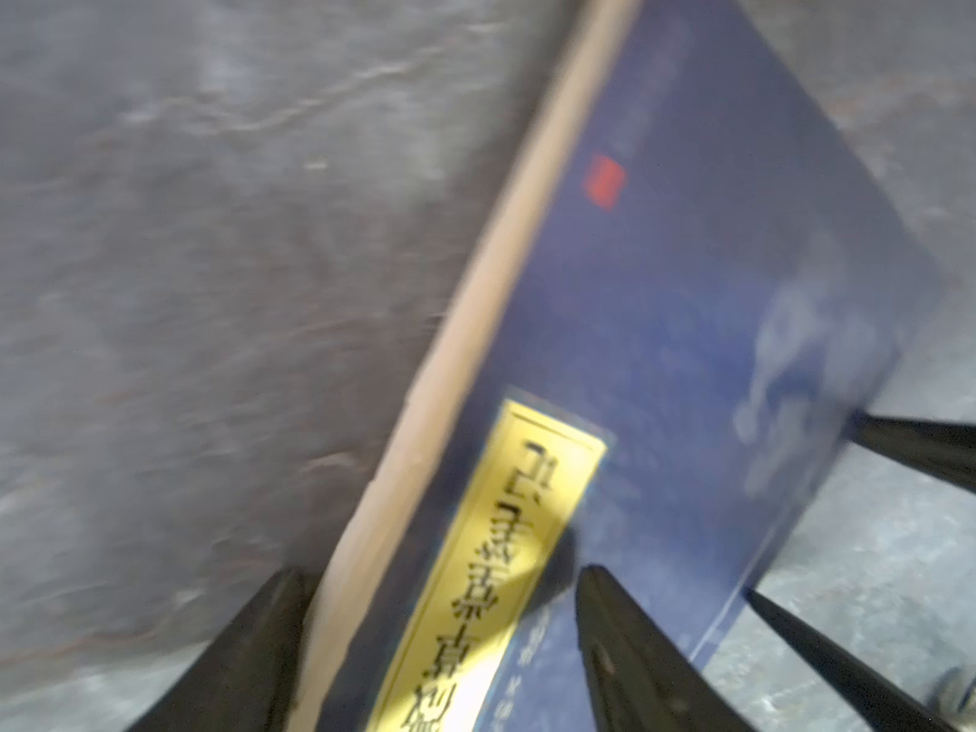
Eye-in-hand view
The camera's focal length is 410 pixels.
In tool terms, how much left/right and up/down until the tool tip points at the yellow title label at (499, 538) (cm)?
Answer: 1.6 right; 1.3 up
